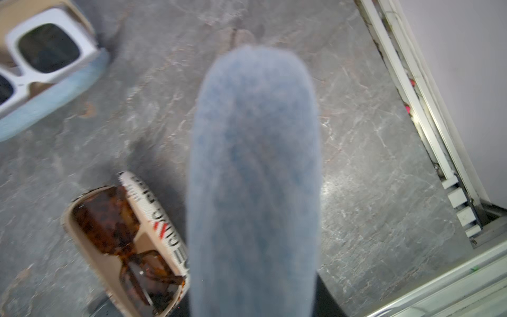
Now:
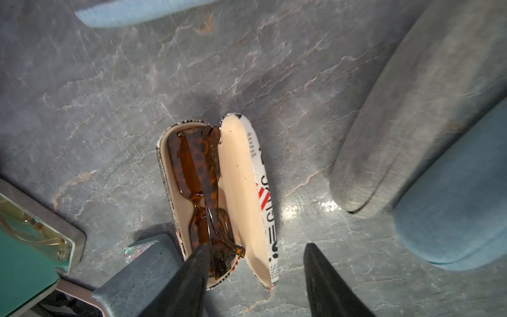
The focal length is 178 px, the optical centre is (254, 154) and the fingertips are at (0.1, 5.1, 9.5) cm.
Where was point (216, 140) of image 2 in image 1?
[123, 195]
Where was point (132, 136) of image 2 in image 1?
[56, 219]
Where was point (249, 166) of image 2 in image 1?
[140, 209]
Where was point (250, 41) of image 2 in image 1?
[125, 110]
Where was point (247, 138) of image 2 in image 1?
[131, 188]
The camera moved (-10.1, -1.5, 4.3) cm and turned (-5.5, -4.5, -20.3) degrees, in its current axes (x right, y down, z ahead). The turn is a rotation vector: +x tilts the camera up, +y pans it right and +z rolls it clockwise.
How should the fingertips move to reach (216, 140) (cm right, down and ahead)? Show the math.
In image 1: (123, 195)
Lens distortion: small
Corrected for the turn = (123, 195) rotated by (5.5, 4.5, 20.3) degrees = (141, 133)
Shift in x = 141 - 216 = -75 px
Pixels from centre = 141 - 254 = -113 px
Depth = (focal length * move right - pixels from centre * move ahead) / shift = (178 * (-10.1) - (-113) * 4.3) / (-75) = (-1797.8 - (-485.9)) / (-75) = -1311.9 / (-75) = 17.5 cm
Right of the camera = (x - centre x) * depth / focal length = (216 - 254) * 17.5 / 178 = -3.7 cm
Down from the camera = (y - centre y) * depth / focal length = (140 - 154) * 17.5 / 178 = -1.4 cm
From the fingertips = (right, down, depth) - fingertips = (-3.7, -1.4, 17.5) - (0.1, 5.1, 9.5) = (-3.8, -6.5, 8.0) cm
Between the fingers? no
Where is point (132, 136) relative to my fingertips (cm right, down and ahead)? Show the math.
In image 1: (56, 219)
Lens distortion: small
Corrected for the turn = (56, 219) rotated by (5.5, 4.5, 20.3) degrees = (80, 133)
Shift in x = 80 - 132 = -52 px
Pixels from centre = 80 - 254 = -174 px
Depth = (focal length * move right - pixels from centre * move ahead) / shift = (178 * (-10.1) - (-174) * 4.3) / (-52) = (-1797.8 - (-748.2)) / (-52) = -1049.6 / (-52) = 20.2 cm
Right of the camera ~ -13.9 cm
Down from the camera ~ -1.9 cm
From the fingertips = (right, down, depth) - fingertips = (-13.9, -1.9, 20.2) - (0.1, 5.1, 9.5) = (-14.0, -7.0, 10.7) cm
Between the fingers? no
